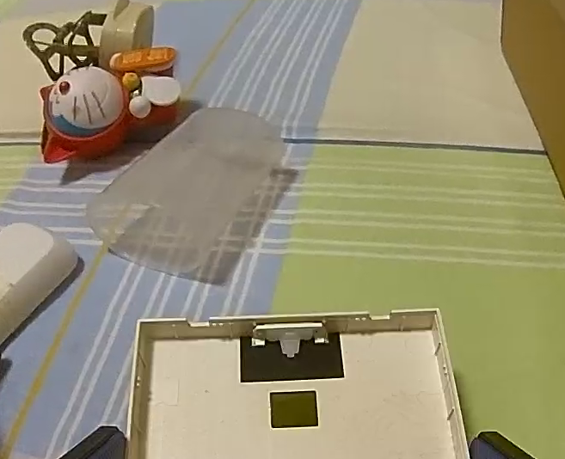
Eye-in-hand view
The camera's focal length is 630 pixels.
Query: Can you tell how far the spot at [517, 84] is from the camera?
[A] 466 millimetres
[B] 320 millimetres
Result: B
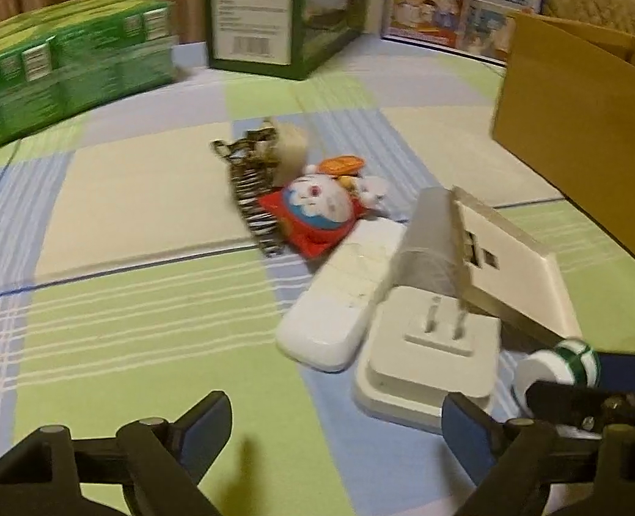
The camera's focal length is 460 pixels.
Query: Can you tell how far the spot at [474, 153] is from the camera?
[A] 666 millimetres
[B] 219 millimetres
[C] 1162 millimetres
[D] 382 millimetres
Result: D
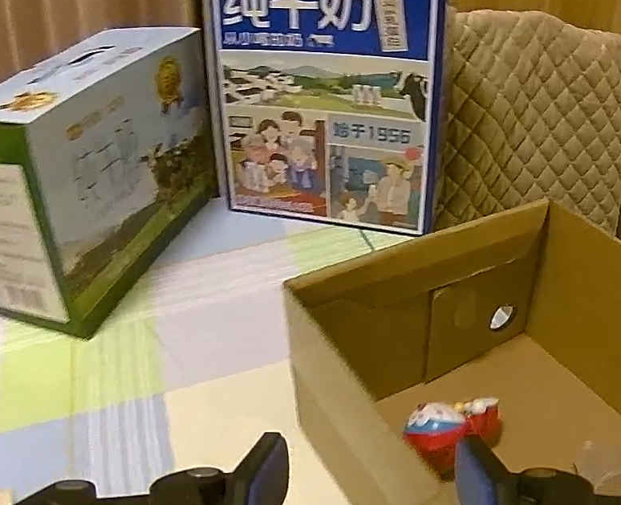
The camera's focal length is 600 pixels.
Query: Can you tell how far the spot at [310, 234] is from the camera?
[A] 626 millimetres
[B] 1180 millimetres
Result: A
